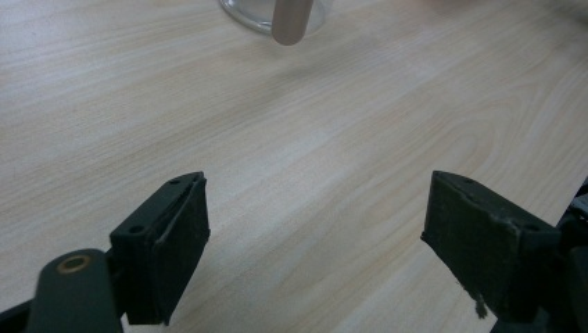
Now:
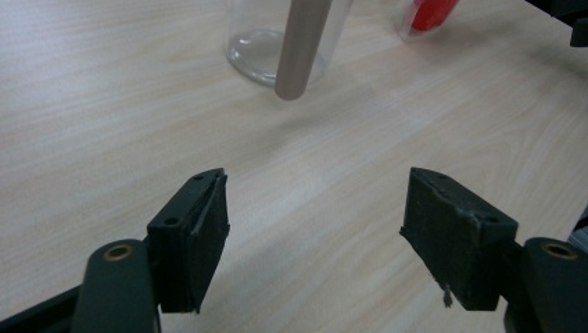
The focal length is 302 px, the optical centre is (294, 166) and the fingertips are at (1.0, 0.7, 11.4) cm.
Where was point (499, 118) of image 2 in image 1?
[510, 71]
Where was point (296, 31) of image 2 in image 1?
out of view
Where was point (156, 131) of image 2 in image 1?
[143, 78]
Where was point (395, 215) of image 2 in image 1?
[400, 168]
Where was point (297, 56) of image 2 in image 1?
out of view
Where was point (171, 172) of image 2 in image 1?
[160, 122]
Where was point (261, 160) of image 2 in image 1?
[258, 110]
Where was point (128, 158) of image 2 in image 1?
[113, 107]
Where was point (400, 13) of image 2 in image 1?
out of view
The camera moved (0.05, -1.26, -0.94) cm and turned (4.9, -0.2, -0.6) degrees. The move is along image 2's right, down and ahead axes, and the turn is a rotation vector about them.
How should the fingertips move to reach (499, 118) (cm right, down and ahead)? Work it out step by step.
Same point in image 1: (510, 71)
Lens distortion: small, but there's too little parallax to triangulate reliably
Depth by eye ≈ 25.1 cm
Right of the camera ≈ 17.3 cm
Down from the camera ≈ -4.0 cm
From the fingertips = (right, down, depth) - fingertips = (17.3, -4.0, 25.1) - (1.0, 0.7, 11.4) = (16.3, -4.7, 13.7) cm
Would closing now pinch that exact spot? no
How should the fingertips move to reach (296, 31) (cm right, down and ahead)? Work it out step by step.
Same point in image 1: out of view, so can't triangulate
Depth by eye ≈ 14.8 cm
Right of the camera = (x - centre x) · depth / focal length = (296 - 294) · 14.8 / 302 = 0.1 cm
Down from the camera = (y - centre y) · depth / focal length = (31 - 166) · 14.8 / 302 = -6.6 cm
From the fingertips = (right, down, depth) - fingertips = (0.1, -6.6, 14.8) - (1.0, 0.7, 11.4) = (-0.9, -7.3, 3.4) cm
Would closing now pinch that exact spot? no
